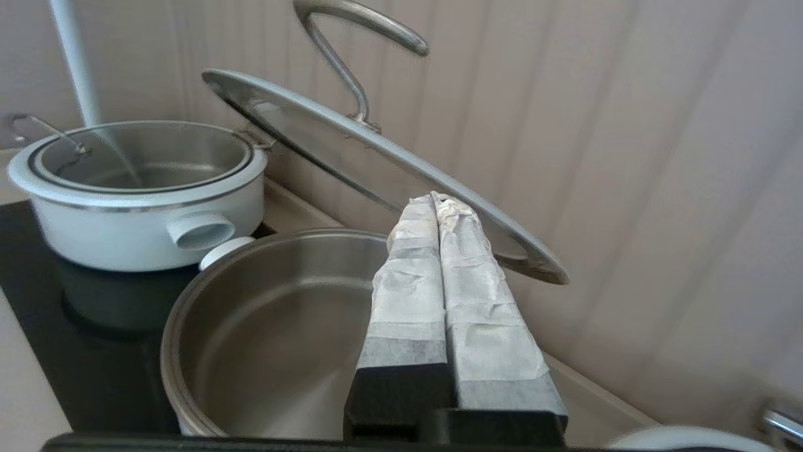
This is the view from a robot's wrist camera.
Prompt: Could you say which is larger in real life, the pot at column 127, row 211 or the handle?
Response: The pot.

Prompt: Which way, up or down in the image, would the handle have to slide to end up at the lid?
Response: Up.

